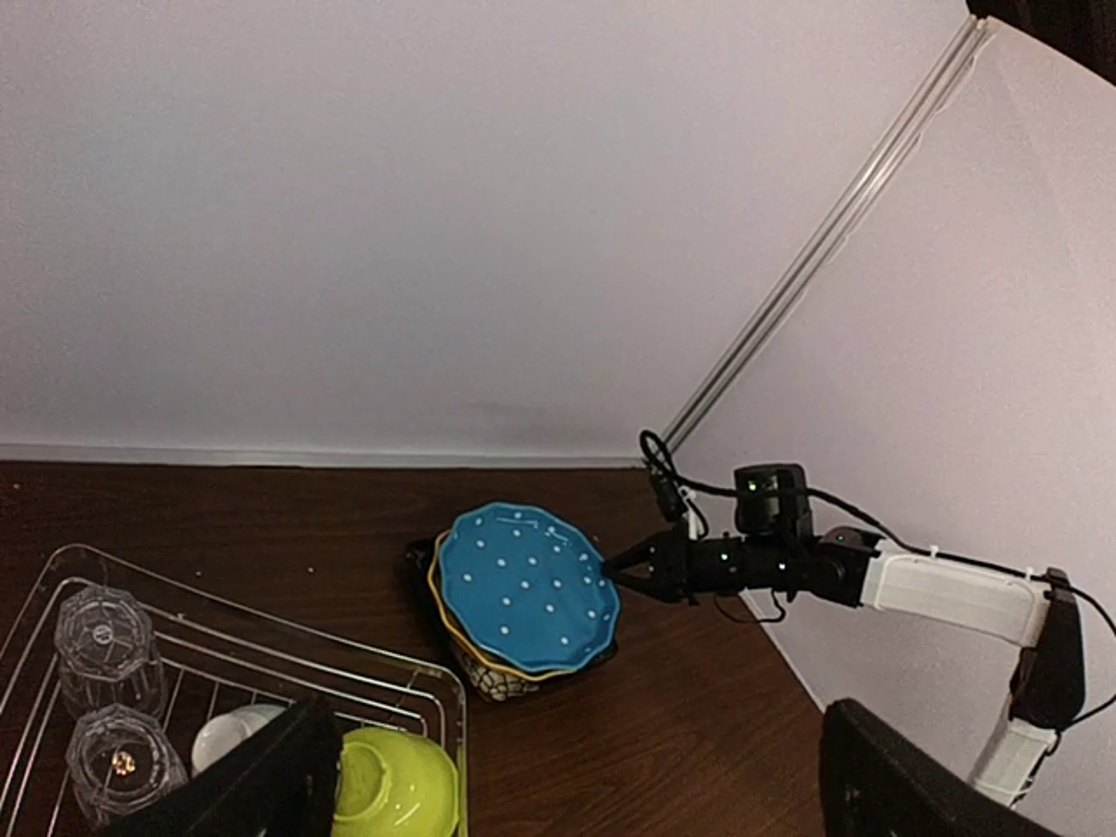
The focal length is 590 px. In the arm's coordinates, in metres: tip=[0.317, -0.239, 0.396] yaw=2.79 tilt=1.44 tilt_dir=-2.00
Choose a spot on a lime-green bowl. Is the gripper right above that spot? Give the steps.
Lime-green bowl: at (396, 792)
Spot straight below the gripper: below the picture
Offset right in the picture ~ 0.027 m
Offset up in the picture ~ 0.088 m
Picture right, in the arm's axes = (cos(yaw), sin(yaw)) = (cos(2.79), sin(2.79)) = (-0.939, 0.344)
Picture up, in the arm's axes = (-sin(yaw), cos(yaw)) = (-0.344, -0.939)
Move = offset right * picture right + offset up * picture up = 0.027 * (-0.939, 0.344) + 0.088 * (-0.344, -0.939) = (-0.056, -0.073) m
Goal = tip + move = (0.317, -0.239) + (-0.056, -0.073) = (0.261, -0.312) m
Length of the move = sqrt((-0.056)**2 + (-0.073)**2) = 0.092 m
Lined up (within 0.02 m)? 0.092 >= 0.02, so no
